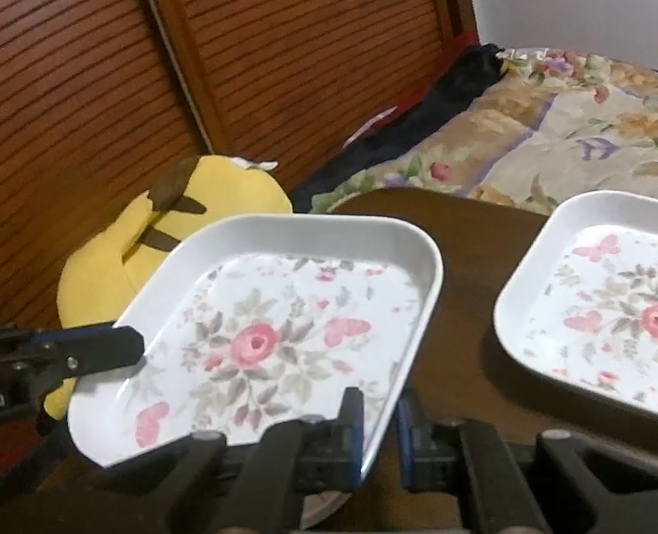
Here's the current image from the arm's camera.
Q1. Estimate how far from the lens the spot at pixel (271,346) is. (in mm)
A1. 185

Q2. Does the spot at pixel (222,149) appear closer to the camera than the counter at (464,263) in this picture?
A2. No.

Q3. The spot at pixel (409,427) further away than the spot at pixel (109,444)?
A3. No.

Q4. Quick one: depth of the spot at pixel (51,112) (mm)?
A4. 592

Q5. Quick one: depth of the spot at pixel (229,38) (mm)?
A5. 723

